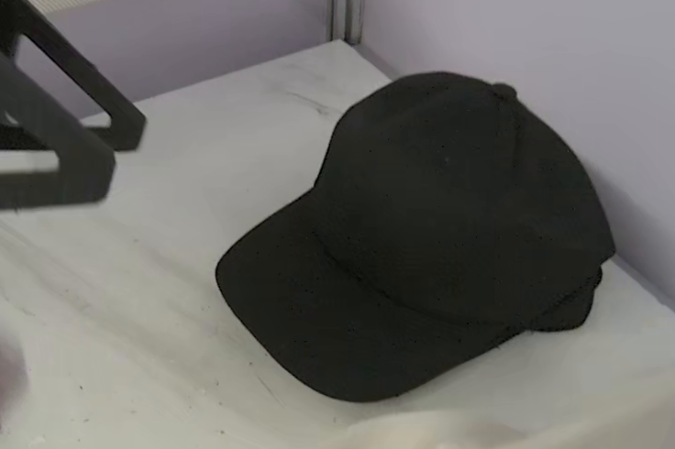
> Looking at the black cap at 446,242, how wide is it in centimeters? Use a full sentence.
Side to side, the width of the black cap at 446,242 is about 20.3 centimetres.
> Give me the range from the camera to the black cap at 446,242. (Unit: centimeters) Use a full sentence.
The black cap at 446,242 appears at a camera distance of 36.0 centimetres.
